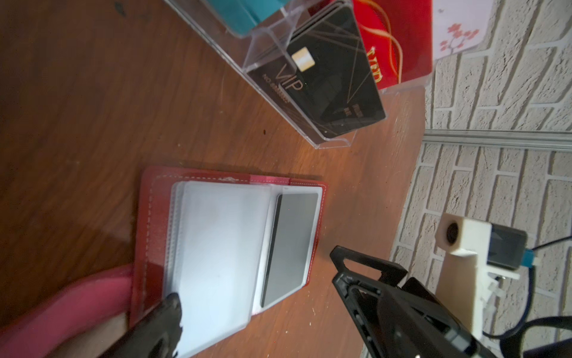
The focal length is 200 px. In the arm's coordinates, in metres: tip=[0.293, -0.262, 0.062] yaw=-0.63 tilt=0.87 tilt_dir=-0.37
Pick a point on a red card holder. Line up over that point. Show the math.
Red card holder: pixel (159, 178)
Spot straight below the gripper: (226, 265)
Error right in the image ≈ -0.027 m
Error up in the image ≈ 0.054 m
Image right, in the arm's axes = (cos(yaw), sin(yaw)) = (cos(-0.63), sin(-0.63)) = (0.808, -0.589)
Image up, in the arm's axes = (-sin(yaw), cos(yaw)) = (0.589, 0.808)
Move = error right · image right + error up · image up = -0.027 · (0.808, -0.589) + 0.054 · (0.589, 0.808) = (0.010, 0.060) m
Target = tip + move = (0.293, -0.262) + (0.010, 0.060) = (0.303, -0.202) m
Length of the move = √(0.010² + 0.060²) = 0.061 m
Lined up before moving (within 0.02 m)? 0.061 ≥ 0.02, so no
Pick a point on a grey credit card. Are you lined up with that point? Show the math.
Grey credit card: pixel (295, 215)
Spot straight below the gripper: (226, 265)
Error right in the image ≈ 0.063 m
Error up in the image ≈ 0.010 m
Image right, in the arm's axes = (cos(yaw), sin(yaw)) = (cos(-0.63), sin(-0.63)) = (0.808, -0.589)
Image up, in the arm's axes = (-sin(yaw), cos(yaw)) = (0.589, 0.808)
Move = error right · image right + error up · image up = 0.063 · (0.808, -0.589) + 0.010 · (0.589, 0.808) = (0.057, -0.029) m
Target = tip + move = (0.293, -0.262) + (0.057, -0.029) = (0.350, -0.291) m
Length of the move = √(0.057² + (-0.029)²) = 0.064 m
Lined up (within 0.02 m)? 0.064 ≥ 0.02, so no
